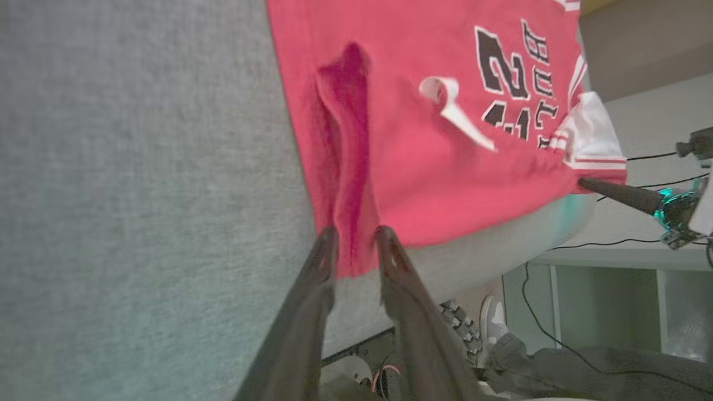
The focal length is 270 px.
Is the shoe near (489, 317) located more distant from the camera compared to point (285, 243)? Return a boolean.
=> true
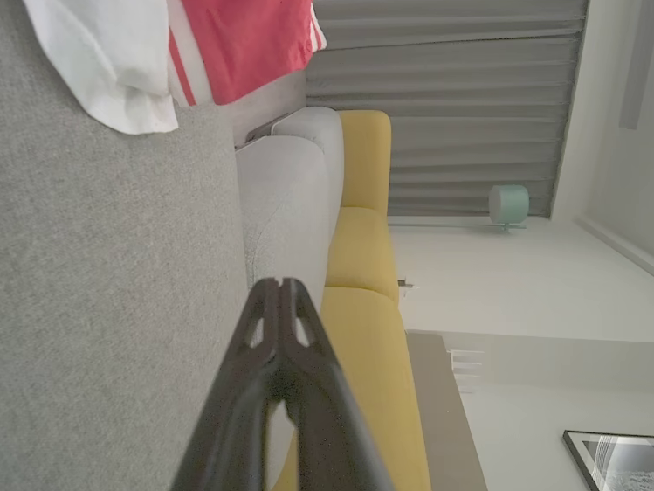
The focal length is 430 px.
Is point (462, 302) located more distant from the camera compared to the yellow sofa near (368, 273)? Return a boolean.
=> true
